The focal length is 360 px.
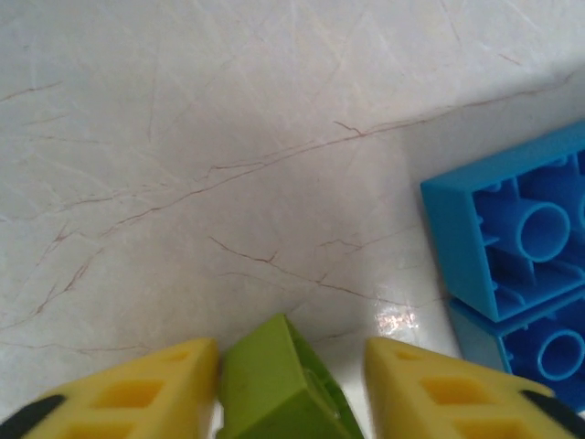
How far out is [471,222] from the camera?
76 mm

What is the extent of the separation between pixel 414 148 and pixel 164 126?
0.205 feet

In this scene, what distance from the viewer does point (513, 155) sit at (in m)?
0.09

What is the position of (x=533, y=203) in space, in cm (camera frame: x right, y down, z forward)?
(5.4, -0.4, 7.8)

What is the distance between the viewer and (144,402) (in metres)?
0.07

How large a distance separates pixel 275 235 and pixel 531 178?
0.212ft

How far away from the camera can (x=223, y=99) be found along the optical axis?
8.3cm

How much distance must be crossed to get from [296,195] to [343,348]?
0.04m

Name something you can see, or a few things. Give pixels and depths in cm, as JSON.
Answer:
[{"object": "lime green lego", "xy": [275, 389], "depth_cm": 6.7}]

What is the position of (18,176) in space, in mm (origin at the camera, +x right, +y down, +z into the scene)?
(-60, -10, 79)

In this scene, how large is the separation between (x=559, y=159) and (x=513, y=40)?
3.5 centimetres

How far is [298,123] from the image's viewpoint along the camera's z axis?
0.286 ft

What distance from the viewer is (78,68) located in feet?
0.25

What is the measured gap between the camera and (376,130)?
9.0 cm

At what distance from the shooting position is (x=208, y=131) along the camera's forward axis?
8.4cm

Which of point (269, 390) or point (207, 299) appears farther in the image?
point (207, 299)
